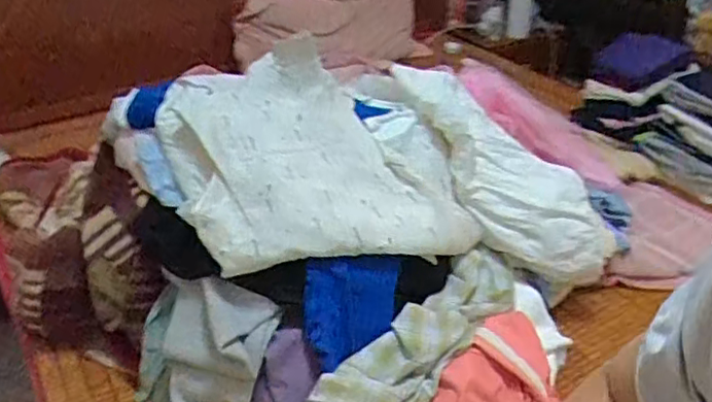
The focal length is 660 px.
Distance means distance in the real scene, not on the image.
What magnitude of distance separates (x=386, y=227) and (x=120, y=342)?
1.737 ft

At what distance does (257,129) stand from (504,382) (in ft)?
1.86

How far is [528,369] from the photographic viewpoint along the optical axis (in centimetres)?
106.9

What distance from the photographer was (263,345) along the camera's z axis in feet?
3.36

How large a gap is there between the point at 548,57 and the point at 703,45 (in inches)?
26.80

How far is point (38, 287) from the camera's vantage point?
1.18m

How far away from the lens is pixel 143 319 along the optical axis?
114.1 centimetres

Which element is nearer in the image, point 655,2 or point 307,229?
point 307,229

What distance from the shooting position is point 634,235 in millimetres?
1386

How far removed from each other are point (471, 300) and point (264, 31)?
135.8 centimetres

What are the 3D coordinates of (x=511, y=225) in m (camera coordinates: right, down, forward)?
(0.277, 0.043, 1.164)

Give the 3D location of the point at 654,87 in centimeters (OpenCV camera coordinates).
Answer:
(77.0, -29.3, 168.7)

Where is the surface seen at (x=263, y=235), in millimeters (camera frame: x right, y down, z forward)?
(-141, 53, 1006)

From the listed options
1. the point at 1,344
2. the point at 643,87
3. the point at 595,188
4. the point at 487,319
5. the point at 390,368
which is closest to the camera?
the point at 390,368

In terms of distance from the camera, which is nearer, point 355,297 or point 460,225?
point 355,297

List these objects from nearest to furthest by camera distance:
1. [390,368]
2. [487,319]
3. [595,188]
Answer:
[390,368]
[487,319]
[595,188]

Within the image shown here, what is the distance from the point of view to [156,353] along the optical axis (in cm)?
106.4

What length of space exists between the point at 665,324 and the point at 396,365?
28.31 inches

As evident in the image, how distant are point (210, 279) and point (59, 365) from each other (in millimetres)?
399

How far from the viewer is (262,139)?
1.08 m

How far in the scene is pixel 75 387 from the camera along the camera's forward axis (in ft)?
3.78

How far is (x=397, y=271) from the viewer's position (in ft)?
3.52

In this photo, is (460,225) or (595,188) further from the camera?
(595,188)
